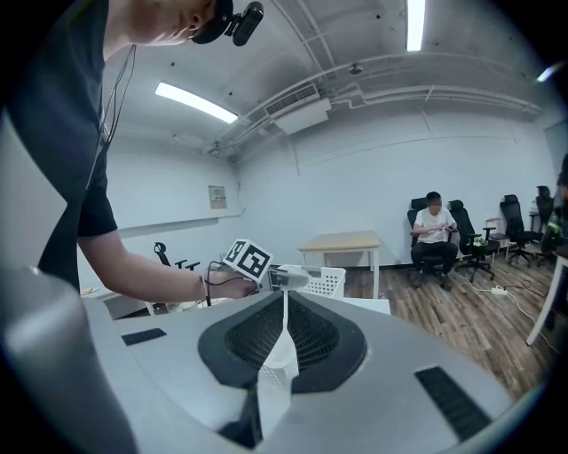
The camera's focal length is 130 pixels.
Prompt: How far do you reckon the point at column 184, row 235 is from the cup at column 288, row 277? Use a full sentence.
Response: As the crow flies, the point at column 184, row 235 to the cup at column 288, row 277 is 9.5ft.

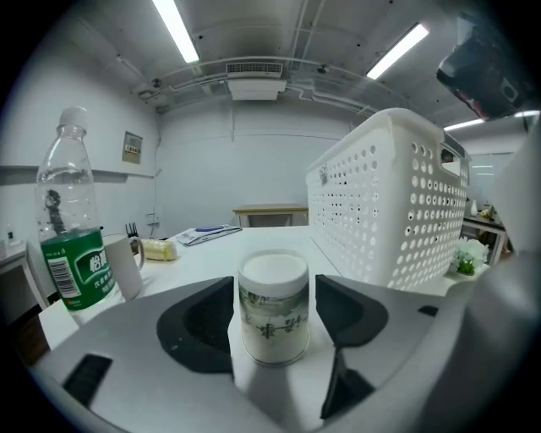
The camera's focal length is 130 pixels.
Prompt: How far do you reckon the point at column 178, row 195 is from the point at column 289, row 173? Use a full sentence.
Response: As the crow flies, the point at column 178, row 195 to the point at column 289, row 173 is 7.7ft.

